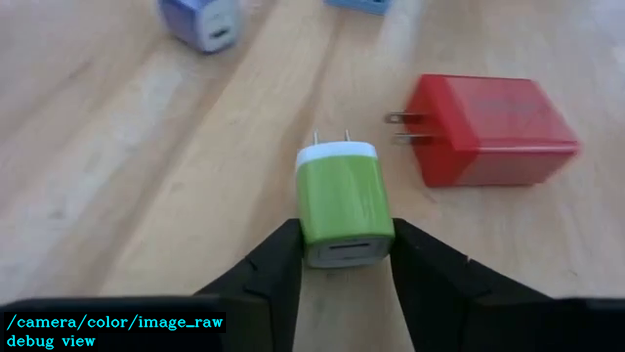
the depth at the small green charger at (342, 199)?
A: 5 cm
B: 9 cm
B: 9 cm
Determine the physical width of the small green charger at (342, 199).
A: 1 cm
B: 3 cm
B: 3 cm
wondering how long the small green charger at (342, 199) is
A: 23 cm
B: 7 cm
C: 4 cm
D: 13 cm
C: 4 cm
